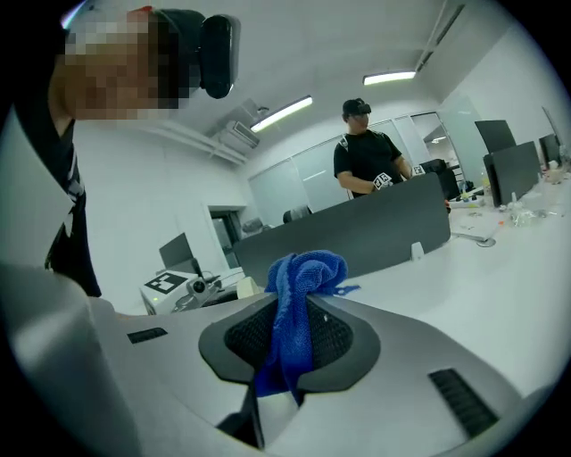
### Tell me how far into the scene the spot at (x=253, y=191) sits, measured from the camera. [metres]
2.981 metres from the camera.

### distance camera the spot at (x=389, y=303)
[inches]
10.0 inches.

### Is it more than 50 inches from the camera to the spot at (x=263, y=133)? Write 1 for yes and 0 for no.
1

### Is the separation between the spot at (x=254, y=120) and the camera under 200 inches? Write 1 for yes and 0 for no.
1

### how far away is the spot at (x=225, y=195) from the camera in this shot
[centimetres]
The spot at (x=225, y=195) sits about 249.2 centimetres away.

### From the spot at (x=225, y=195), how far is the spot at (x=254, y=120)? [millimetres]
Best guess: 1633 millimetres.

